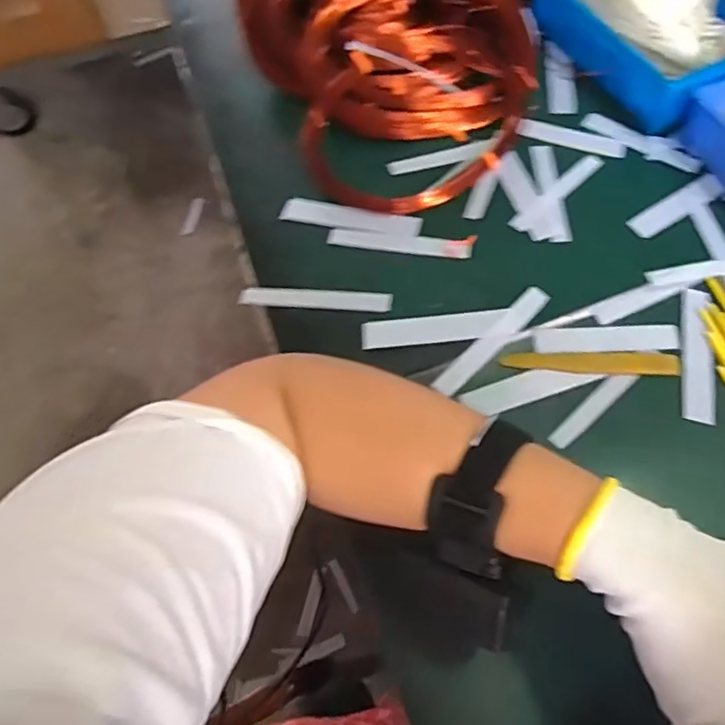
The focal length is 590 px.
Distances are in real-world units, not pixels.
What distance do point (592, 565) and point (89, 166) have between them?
1675 mm

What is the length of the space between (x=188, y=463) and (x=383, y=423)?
0.327ft

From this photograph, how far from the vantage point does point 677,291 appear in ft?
1.387

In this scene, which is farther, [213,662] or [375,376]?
[375,376]

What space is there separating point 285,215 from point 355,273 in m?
0.083

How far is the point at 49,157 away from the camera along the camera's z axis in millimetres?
1691

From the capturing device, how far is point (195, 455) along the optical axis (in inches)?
10.11

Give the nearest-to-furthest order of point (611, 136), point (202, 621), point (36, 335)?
1. point (202, 621)
2. point (611, 136)
3. point (36, 335)

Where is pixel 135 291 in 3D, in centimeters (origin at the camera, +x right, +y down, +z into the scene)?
(-55.2, -18.9, 159.4)

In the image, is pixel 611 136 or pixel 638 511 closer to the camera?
pixel 638 511

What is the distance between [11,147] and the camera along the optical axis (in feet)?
5.636

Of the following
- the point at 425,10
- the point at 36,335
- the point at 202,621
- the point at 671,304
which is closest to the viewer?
the point at 202,621

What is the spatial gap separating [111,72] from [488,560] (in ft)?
6.100

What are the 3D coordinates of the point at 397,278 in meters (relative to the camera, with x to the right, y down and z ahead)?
(0.030, -0.066, 0.451)

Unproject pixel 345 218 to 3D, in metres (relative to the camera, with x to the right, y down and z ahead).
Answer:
(-0.011, -0.120, 0.487)

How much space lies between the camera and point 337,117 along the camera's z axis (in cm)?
54.2

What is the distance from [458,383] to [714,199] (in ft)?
0.930

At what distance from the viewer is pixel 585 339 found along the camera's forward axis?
0.421 m

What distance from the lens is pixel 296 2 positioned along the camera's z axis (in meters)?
0.546

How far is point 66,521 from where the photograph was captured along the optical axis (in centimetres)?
21.2

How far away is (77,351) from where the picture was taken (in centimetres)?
135.5

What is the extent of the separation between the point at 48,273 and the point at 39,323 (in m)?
0.124

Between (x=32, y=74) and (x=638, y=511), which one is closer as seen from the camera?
(x=638, y=511)
